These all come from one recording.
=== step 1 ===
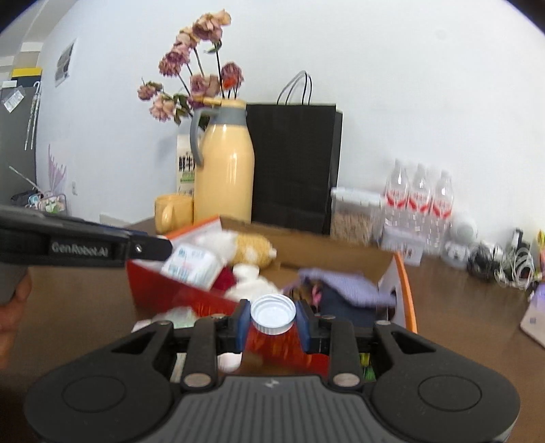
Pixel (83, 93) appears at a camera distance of 1.11 metres.
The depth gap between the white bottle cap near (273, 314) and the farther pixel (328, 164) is 0.44 metres.
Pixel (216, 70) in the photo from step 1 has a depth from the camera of 0.74 metres.
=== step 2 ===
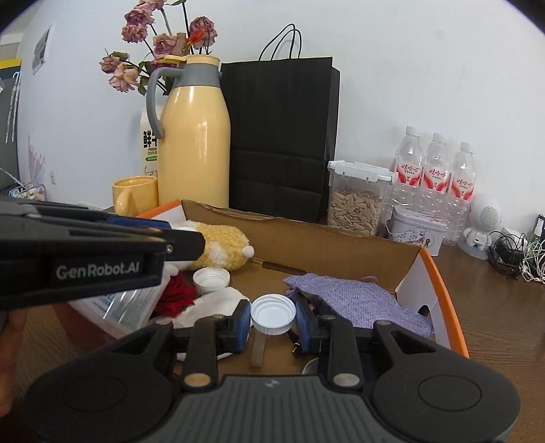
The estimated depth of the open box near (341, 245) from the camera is 0.29 metres.
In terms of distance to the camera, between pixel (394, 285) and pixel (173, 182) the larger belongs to pixel (173, 182).
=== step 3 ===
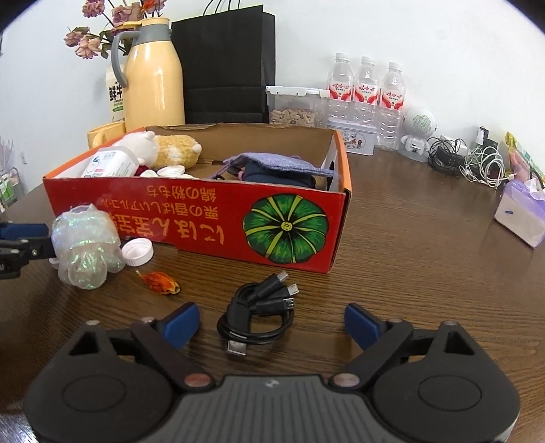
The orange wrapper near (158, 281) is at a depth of 0.17 metres.
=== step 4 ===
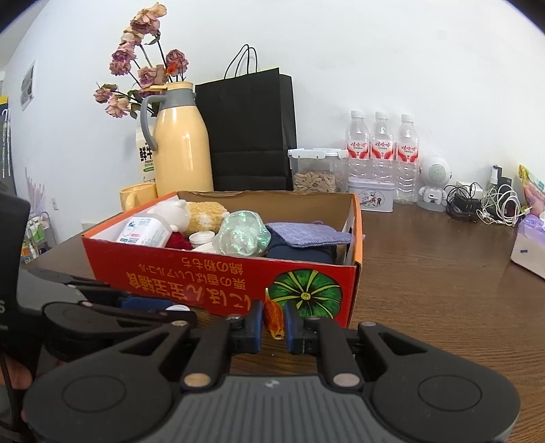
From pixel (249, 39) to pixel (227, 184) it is 0.44 metres.
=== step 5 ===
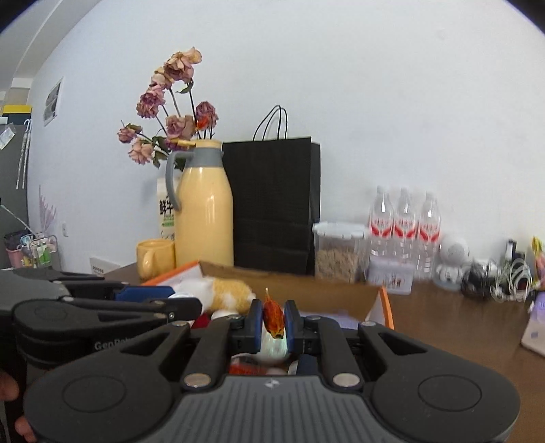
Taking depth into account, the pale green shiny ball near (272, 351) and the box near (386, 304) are 0.16 metres apart.
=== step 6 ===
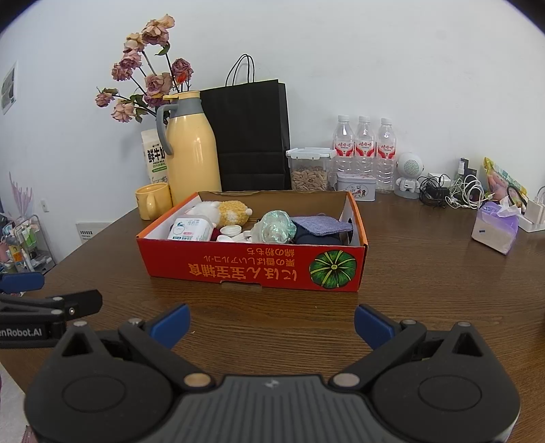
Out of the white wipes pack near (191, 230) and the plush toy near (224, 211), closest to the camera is the white wipes pack.
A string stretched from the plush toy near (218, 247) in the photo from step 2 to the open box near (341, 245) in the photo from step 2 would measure 0.14 metres.
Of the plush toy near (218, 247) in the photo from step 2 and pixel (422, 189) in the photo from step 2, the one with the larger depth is pixel (422, 189) in the photo from step 2.
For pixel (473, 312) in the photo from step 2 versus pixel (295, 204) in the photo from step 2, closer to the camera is pixel (473, 312) in the photo from step 2.
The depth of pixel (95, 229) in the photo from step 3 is 0.15 metres.
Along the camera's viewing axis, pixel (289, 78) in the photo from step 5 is 0.66 metres out.
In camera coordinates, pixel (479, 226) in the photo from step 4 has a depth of 0.42 metres.
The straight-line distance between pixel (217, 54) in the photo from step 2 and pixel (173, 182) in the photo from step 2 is 0.41 metres.
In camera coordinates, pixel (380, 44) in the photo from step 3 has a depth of 0.47 metres.
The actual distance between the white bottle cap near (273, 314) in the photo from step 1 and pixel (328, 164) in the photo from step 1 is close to 0.49 metres.
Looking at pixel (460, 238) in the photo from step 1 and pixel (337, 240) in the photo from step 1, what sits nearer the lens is pixel (337, 240) in the photo from step 1.
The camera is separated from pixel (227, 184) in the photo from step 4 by 0.65 metres.
